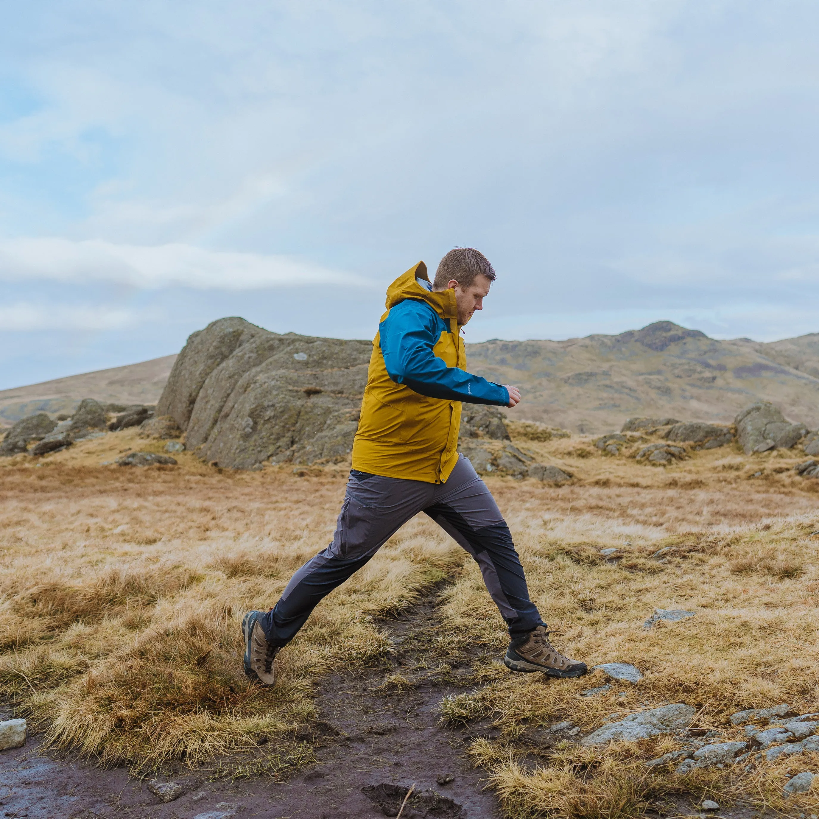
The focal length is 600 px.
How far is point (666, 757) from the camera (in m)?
3.102
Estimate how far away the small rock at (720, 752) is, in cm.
310.2
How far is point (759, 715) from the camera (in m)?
3.424
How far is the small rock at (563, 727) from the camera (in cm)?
370.7
